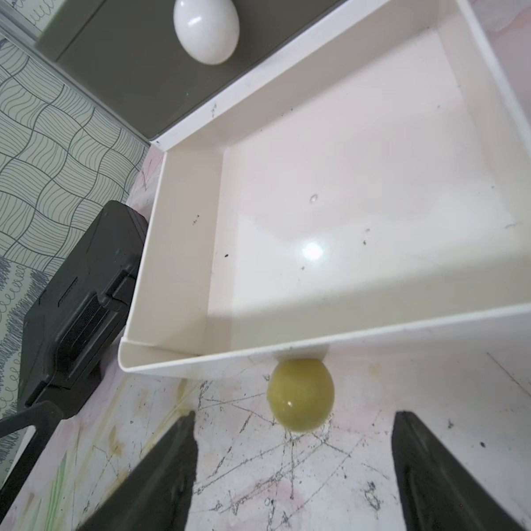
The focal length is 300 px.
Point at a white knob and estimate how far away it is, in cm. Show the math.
Pixel: (204, 19)
Edge pixels: (175, 32), (238, 32)
Size in the image = 238 - 175 = 63 px
True size ≈ 2.8 cm
Depth = focal length × true size / size in the image = 300 × 2.8 / 63 = 13.3 cm
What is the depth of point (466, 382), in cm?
17.8
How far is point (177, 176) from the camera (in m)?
0.219
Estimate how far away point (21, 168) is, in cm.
50.0
